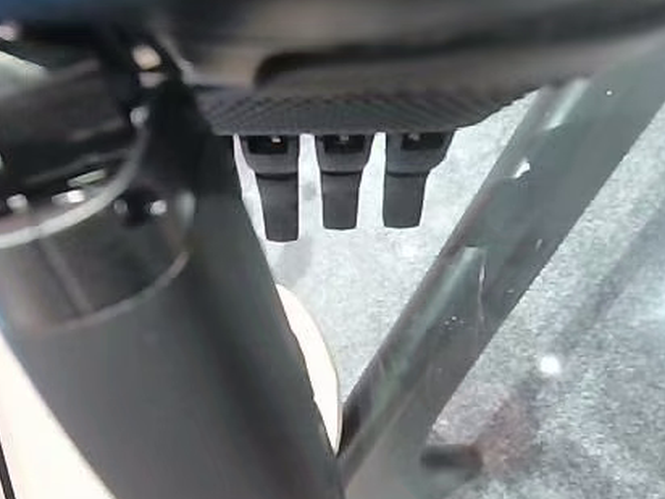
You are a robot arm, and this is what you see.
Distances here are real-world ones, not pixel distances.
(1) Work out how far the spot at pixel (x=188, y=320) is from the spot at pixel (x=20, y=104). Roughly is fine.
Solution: 3 cm
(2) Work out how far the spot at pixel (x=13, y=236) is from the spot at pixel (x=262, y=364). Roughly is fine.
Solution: 4 cm
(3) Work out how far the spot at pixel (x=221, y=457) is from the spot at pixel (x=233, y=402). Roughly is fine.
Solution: 1 cm
